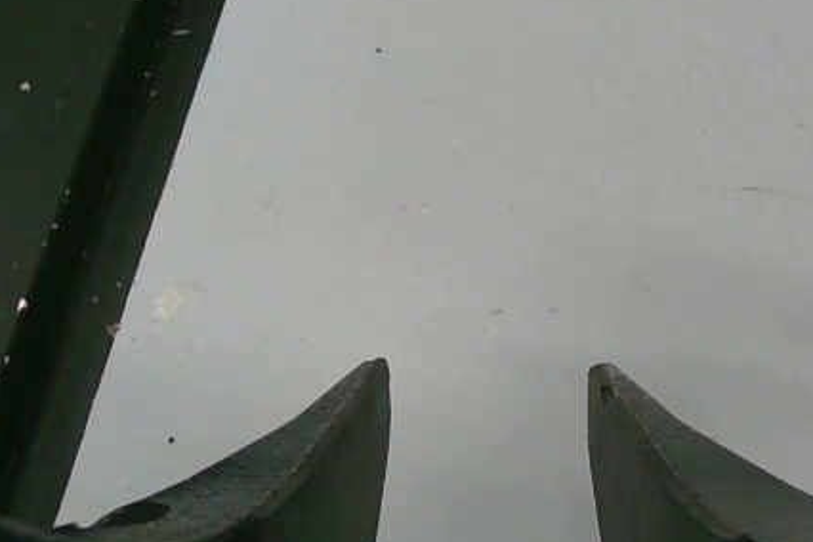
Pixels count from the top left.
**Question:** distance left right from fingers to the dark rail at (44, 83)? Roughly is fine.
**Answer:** 18 cm left

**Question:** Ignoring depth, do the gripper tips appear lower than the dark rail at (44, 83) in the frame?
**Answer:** yes

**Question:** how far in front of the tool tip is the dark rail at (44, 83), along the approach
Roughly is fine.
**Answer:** about 17 cm

